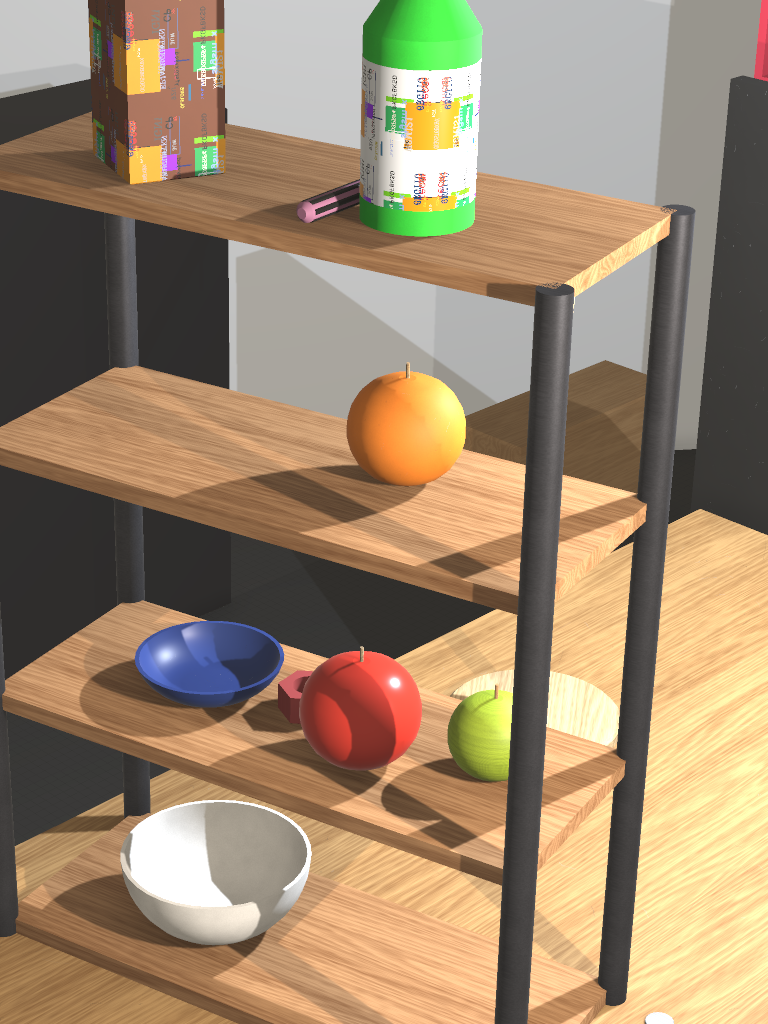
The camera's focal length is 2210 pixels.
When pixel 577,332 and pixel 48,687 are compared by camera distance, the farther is pixel 577,332.
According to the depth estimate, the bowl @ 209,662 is 1.59 m from the camera.
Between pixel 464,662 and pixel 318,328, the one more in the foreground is pixel 464,662.
